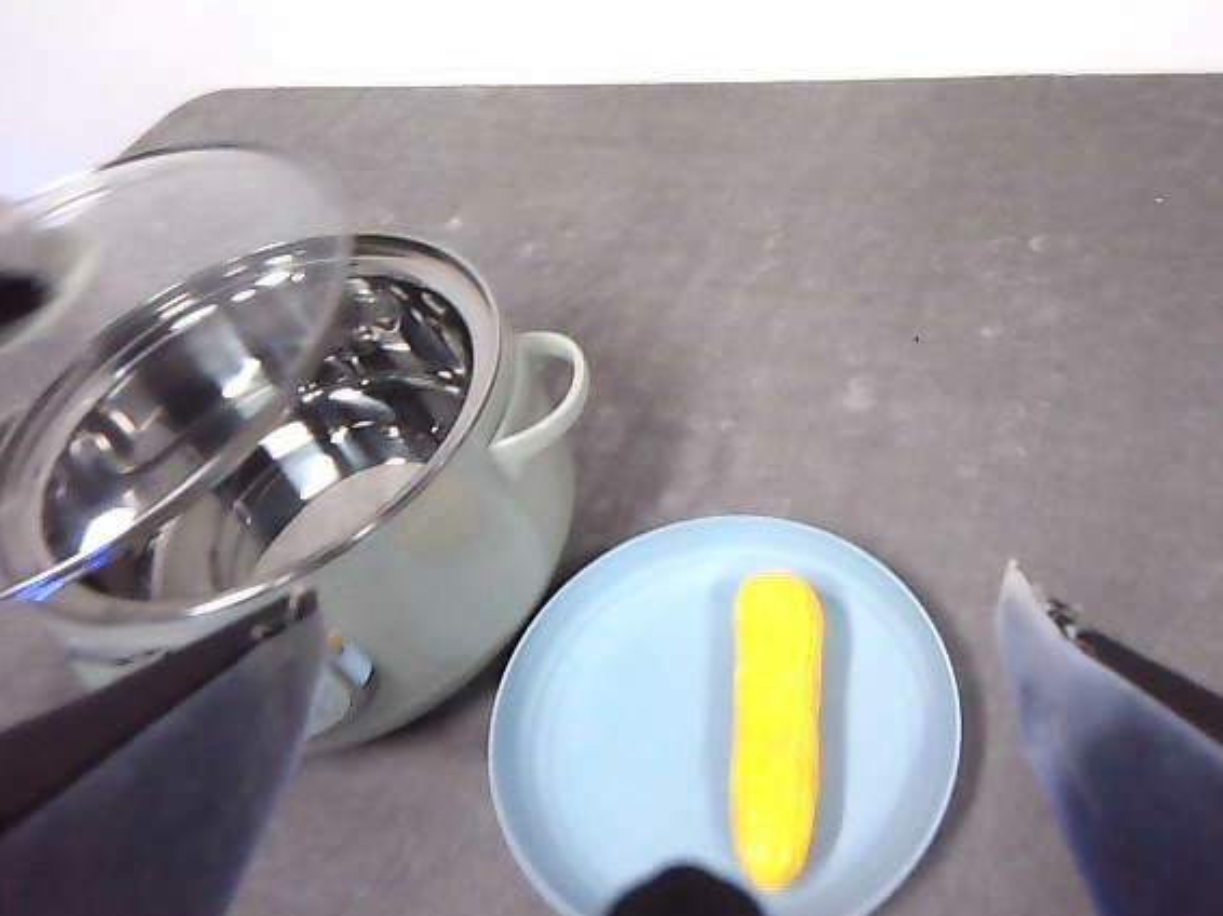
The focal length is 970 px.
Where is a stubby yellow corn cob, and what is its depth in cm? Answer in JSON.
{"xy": [778, 625], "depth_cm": 41.3}
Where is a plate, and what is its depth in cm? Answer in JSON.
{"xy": [616, 690], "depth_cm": 44.4}
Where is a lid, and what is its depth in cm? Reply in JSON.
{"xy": [126, 338], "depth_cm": 47.3}
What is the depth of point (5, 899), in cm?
7.3
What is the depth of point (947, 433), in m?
0.512
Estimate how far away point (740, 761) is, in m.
0.381
